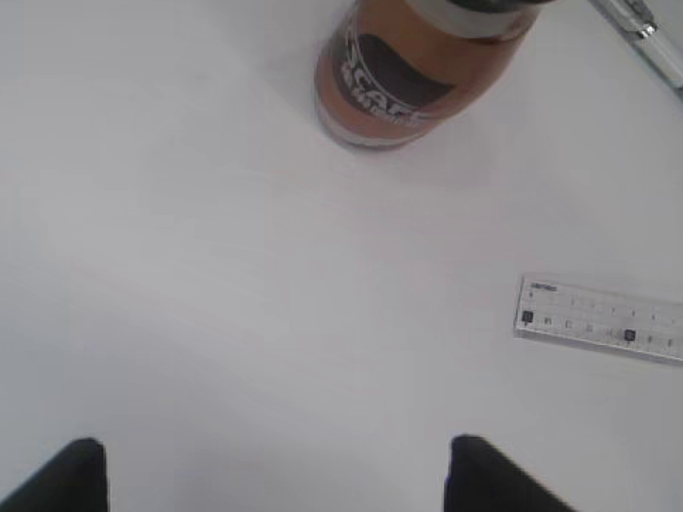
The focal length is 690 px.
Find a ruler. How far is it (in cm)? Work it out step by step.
Pixel: (611, 321)
Edges: (613, 351), (624, 294)
Span in pixels = sqrt((624 - 613)^2 + (351 - 294)^2) = 58 px
Physical span ≈ 2.8 cm
Depth = focal length * physical span / span in pixels = 690 * 2.8 / 58 = 33.3 cm
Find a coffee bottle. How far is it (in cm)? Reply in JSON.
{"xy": [413, 67], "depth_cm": 22.5}
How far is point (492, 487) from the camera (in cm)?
9.9
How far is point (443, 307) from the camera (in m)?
0.320
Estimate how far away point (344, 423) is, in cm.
31.2
